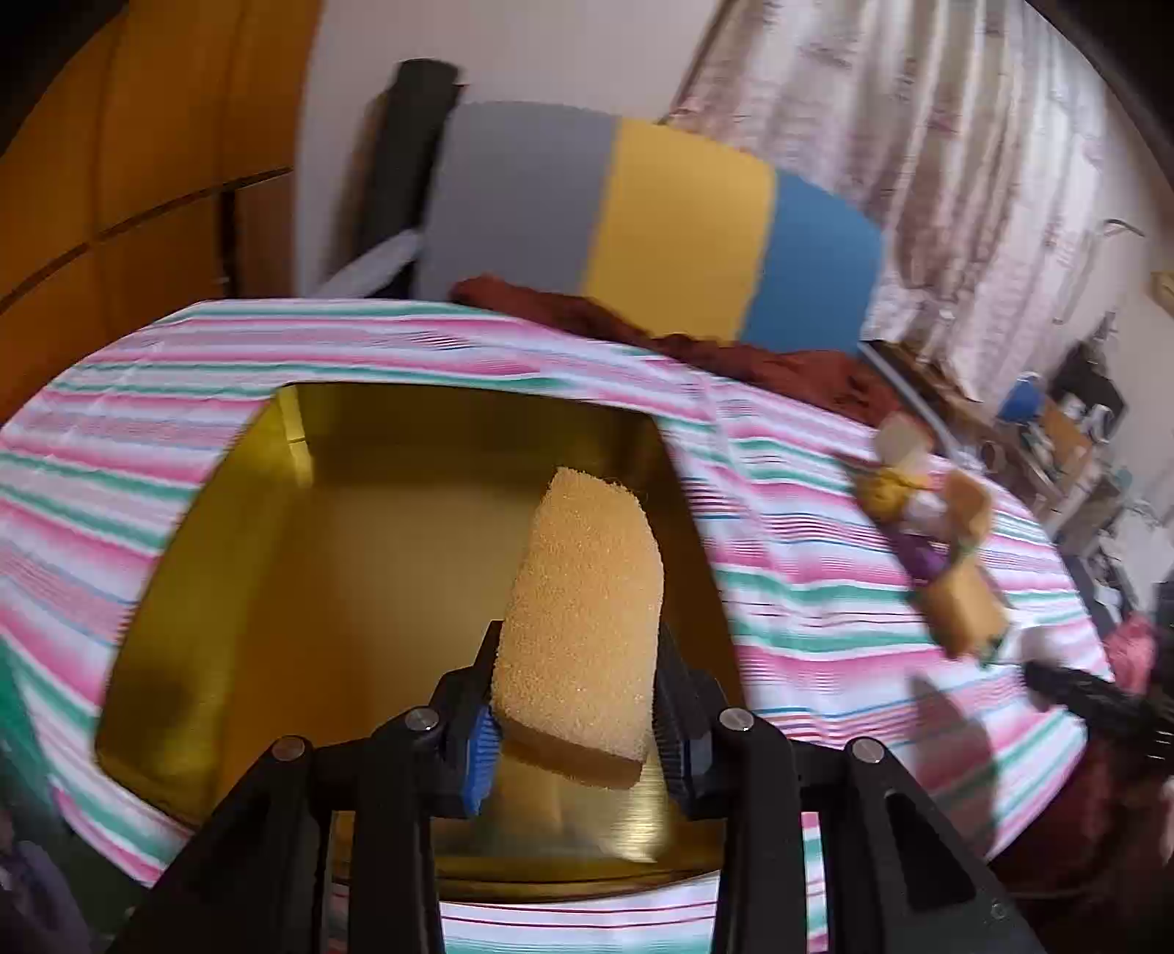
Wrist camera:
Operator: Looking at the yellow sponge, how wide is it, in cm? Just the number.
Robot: 3.4
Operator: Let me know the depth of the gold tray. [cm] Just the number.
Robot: 23.4
